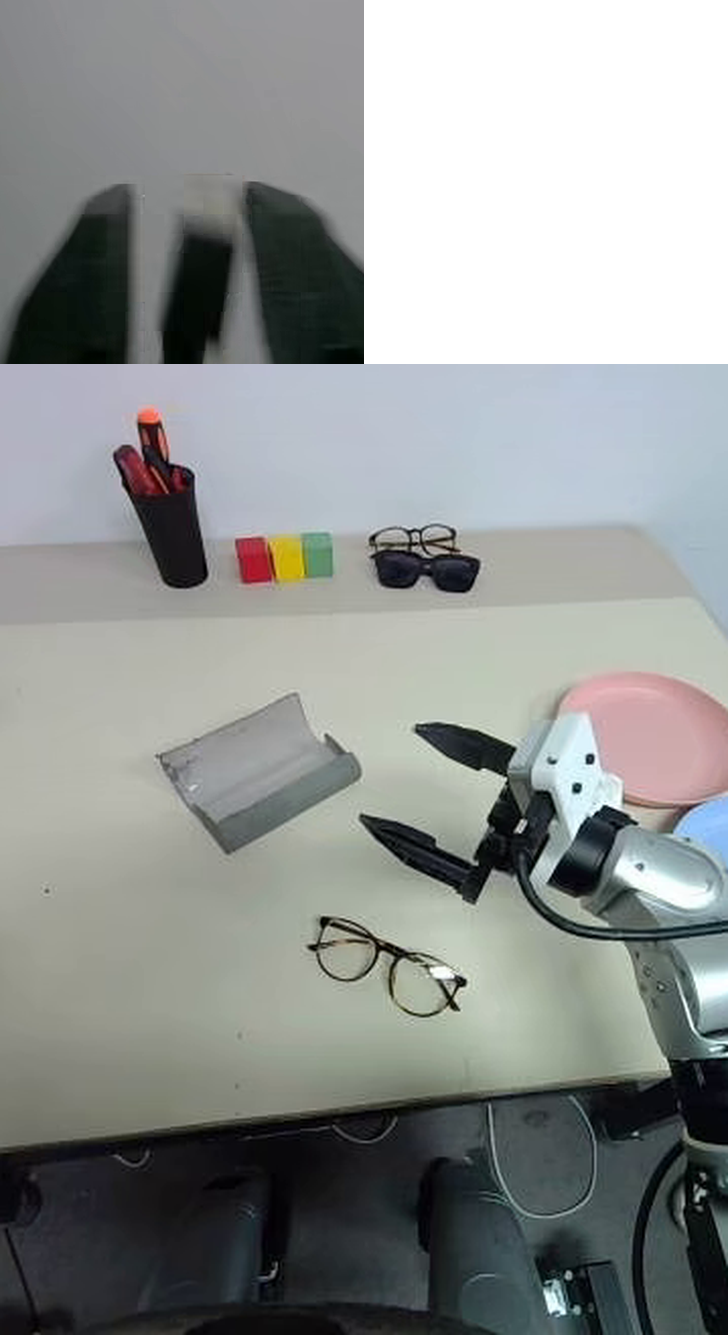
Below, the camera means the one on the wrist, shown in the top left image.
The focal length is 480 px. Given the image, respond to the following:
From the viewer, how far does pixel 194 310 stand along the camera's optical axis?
93 millimetres

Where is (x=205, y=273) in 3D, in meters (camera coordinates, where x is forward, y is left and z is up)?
(0.093, -0.004, -0.017)

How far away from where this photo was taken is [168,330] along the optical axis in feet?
0.31

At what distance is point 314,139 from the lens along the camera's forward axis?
0.56m

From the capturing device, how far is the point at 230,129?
61.4 cm

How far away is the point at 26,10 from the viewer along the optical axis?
76.1cm

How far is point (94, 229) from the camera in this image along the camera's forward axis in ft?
0.26

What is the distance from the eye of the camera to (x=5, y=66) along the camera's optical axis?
2.664ft

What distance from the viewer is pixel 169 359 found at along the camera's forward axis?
9.7 cm

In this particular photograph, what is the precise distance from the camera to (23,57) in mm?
786

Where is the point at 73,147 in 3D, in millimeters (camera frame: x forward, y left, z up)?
(772, 176, 56)

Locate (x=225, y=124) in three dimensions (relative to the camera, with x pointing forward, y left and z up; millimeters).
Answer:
(616, -55, 74)

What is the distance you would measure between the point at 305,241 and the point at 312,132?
508mm
